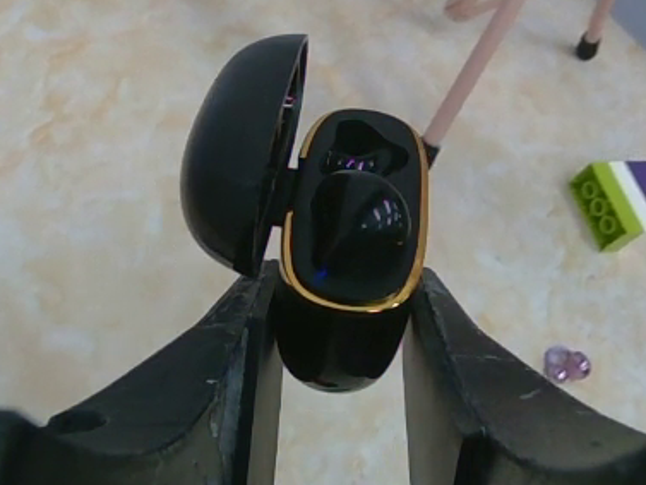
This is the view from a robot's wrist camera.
the spot at pixel x=52, y=59 depth (from camera): 0.461 metres.
est. distance the spot at pixel x=52, y=59 to the spot at pixel x=119, y=431: 0.438 metres.
depth order the spot at pixel x=523, y=146 vs the spot at pixel x=482, y=314 - farther: The spot at pixel x=523, y=146.
closest to lens, the spot at pixel x=441, y=144 or the spot at pixel x=119, y=431: The spot at pixel x=119, y=431.
camera-to-spot at pixel x=100, y=240 distance: 0.414 metres.
the spot at pixel x=50, y=194 depth value: 0.416 metres.
line length the spot at pixel x=441, y=144 to the spot at pixel x=482, y=314: 0.140 metres.
